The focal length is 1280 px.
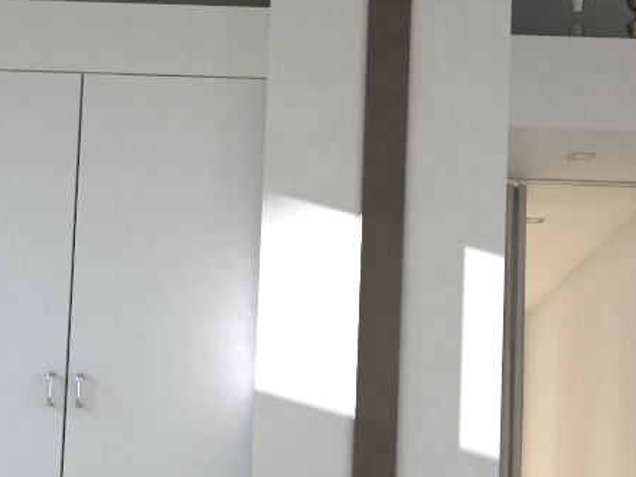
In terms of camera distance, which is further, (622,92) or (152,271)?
(622,92)

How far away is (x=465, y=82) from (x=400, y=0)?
347mm

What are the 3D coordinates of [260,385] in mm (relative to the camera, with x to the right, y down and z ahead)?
(-188, 478, 4136)

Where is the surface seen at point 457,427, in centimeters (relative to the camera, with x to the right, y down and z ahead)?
(45, 61, 411)

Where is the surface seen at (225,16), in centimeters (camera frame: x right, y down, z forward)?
(-32, -76, 454)

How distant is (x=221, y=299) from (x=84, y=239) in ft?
1.68

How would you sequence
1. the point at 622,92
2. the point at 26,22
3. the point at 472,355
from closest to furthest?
the point at 472,355
the point at 26,22
the point at 622,92

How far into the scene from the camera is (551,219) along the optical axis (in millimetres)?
6719

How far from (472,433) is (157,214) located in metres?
1.30

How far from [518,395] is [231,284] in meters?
1.89

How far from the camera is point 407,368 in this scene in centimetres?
414

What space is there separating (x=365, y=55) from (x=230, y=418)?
1290 mm

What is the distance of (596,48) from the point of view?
520 centimetres

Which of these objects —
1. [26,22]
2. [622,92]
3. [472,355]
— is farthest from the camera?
[622,92]

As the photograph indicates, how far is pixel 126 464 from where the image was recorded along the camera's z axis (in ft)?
13.9

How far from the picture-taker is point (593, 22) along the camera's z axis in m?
6.64

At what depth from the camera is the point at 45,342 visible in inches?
170

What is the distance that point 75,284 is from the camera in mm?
4358

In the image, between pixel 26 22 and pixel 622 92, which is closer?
pixel 26 22

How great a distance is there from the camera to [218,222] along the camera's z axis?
4.40m

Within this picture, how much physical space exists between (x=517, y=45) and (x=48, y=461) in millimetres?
2459

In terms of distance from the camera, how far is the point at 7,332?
4324mm

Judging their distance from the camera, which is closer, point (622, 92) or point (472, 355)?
point (472, 355)
